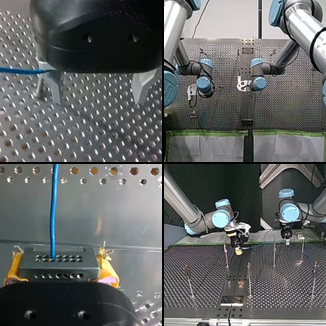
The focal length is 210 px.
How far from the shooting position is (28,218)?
0.26 m

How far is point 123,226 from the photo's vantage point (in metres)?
0.26

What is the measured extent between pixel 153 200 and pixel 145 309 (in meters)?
0.14

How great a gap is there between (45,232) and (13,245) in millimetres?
47

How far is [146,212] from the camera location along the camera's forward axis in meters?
0.25

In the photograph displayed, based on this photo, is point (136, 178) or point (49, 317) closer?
point (49, 317)

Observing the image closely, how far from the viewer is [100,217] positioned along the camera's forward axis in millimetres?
256

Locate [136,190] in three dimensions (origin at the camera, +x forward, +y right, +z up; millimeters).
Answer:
(246, 61, 60)

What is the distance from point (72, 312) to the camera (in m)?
0.07

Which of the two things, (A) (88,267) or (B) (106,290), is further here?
(A) (88,267)

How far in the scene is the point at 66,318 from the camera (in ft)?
0.23

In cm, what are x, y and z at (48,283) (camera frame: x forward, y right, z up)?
(8.7, -1.4, -1.6)

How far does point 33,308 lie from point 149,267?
218 mm

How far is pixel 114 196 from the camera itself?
9.82 inches

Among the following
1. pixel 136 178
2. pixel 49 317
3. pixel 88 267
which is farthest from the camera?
pixel 136 178

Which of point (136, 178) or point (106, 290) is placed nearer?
point (106, 290)

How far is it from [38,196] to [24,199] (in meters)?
0.02

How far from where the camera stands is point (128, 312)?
80mm

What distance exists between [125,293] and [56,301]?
0.22 meters

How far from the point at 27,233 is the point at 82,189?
8.7 cm

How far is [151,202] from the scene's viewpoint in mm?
249

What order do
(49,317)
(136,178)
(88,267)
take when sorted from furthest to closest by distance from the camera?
(136,178), (88,267), (49,317)

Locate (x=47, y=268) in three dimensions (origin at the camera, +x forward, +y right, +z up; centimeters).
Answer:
(10.8, -1.7, -1.2)
